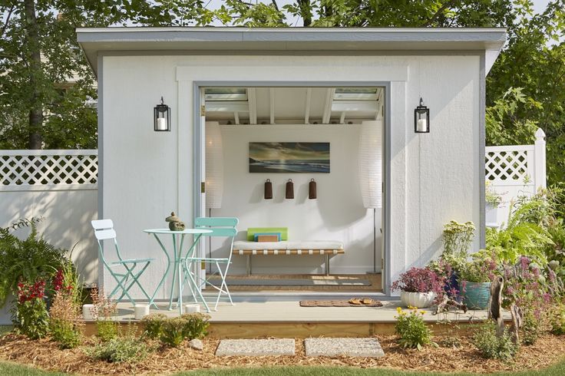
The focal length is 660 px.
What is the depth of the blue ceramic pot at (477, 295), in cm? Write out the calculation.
Opposite edges: (477, 282), (477, 309)
Actual size ≈ 25.9 cm
Apparent size = 309 - 282 = 27 px
Depth = focal length · actual size / apparent size = 660 · 25.9 / 27 = 633.1 cm
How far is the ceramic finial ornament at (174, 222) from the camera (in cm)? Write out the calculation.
Opposite edges: (168, 216), (182, 230)
Actual size ≈ 18.9 cm
Apparent size = √((182 - 168)² + (230 - 216)²) = 20 px
Depth = focal length · actual size / apparent size = 660 · 18.9 / 20 = 623.7 cm
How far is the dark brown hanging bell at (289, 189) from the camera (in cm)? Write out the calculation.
Opposite edges: (289, 178), (289, 199)
Actual size ≈ 29.7 cm
Apparent size = 199 - 178 = 21 px
Depth = focal length · actual size / apparent size = 660 · 29.7 / 21 = 933.4 cm
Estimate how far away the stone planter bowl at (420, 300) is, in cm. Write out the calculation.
Opposite edges: (400, 299), (434, 299)
Actual size ≈ 32.1 cm
Apparent size = 434 - 400 = 34 px
Depth = focal length · actual size / apparent size = 660 · 32.1 / 34 = 623.1 cm
